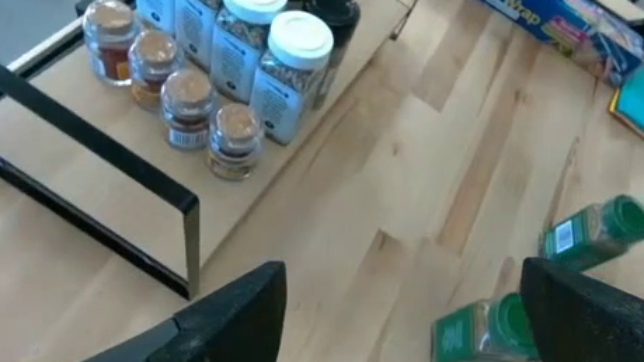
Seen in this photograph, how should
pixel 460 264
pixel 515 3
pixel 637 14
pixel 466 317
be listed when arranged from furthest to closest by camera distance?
pixel 637 14 > pixel 515 3 > pixel 460 264 > pixel 466 317

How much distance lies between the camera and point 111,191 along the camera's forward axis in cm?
35.2

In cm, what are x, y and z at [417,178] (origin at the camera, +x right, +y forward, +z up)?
(10.3, 48.3, 0.2)

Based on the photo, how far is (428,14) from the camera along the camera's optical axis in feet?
2.046

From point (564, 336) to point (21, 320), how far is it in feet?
1.216

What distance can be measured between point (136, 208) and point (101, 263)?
5.9cm

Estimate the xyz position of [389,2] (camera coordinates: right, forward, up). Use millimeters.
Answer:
(80, 533, 208)

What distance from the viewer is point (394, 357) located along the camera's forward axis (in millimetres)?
385

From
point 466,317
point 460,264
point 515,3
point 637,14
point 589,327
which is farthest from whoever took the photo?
point 637,14

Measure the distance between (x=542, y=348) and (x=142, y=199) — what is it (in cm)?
32.0

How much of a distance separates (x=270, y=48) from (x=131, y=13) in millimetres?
117

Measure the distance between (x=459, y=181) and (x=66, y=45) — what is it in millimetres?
409

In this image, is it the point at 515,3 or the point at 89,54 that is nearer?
the point at 89,54

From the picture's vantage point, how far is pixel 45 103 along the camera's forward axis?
22.2 cm

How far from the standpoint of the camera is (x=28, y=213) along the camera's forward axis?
373 millimetres

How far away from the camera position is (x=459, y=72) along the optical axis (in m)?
0.582

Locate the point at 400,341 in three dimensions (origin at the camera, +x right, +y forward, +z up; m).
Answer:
(0.070, 0.393, -0.143)

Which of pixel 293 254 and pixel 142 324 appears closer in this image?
pixel 142 324

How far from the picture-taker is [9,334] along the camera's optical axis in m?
0.330

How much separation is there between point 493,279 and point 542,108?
10.80 inches

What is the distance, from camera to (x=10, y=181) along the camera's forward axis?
1.241 ft

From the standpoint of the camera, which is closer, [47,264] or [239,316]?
[239,316]

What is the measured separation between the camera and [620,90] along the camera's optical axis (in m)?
0.635
